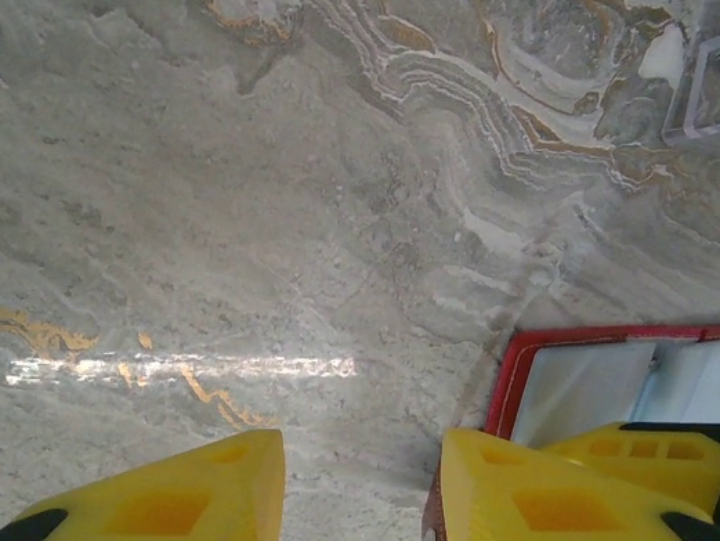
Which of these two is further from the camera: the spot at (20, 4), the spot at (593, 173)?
The spot at (593, 173).
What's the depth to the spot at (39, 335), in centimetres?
11.8 cm.
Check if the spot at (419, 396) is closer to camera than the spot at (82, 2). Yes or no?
No.
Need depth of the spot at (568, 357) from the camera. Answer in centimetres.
18.9 cm.
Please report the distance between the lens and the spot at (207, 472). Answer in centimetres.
7.4 cm.
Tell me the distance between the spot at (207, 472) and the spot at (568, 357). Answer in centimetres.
14.8 cm.
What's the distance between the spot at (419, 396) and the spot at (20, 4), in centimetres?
14.2 cm.
